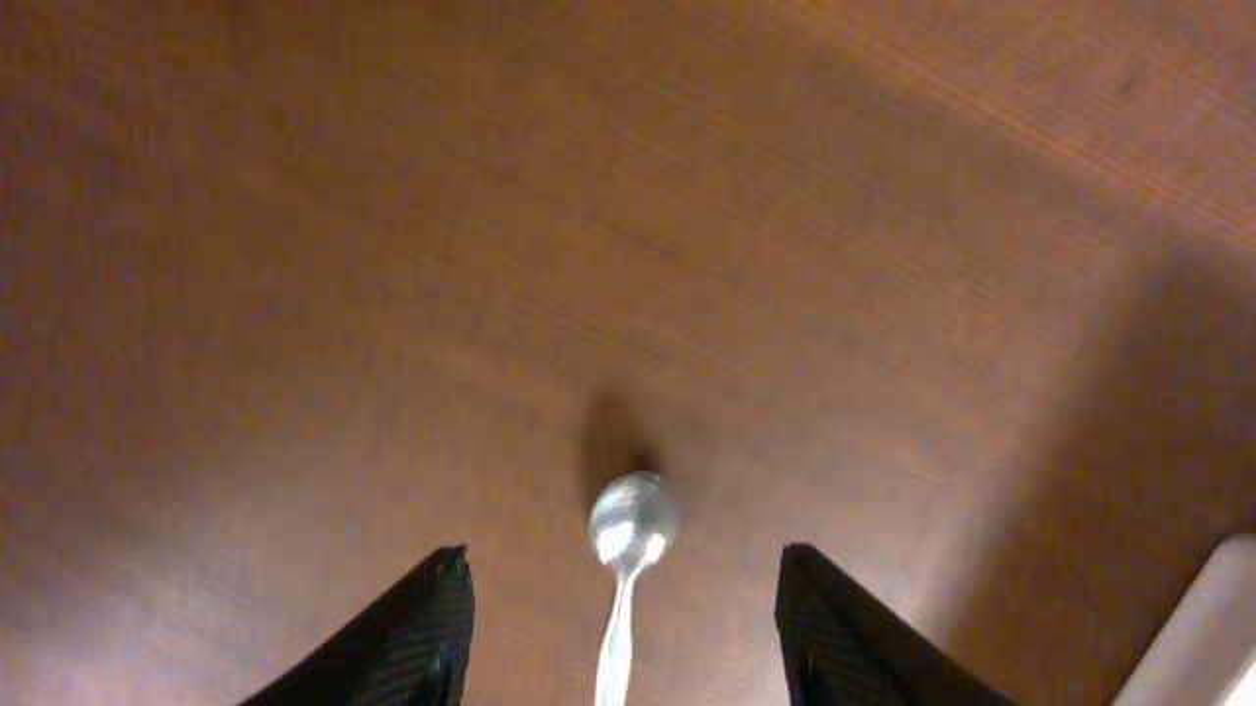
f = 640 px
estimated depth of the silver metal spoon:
19.5 centimeters
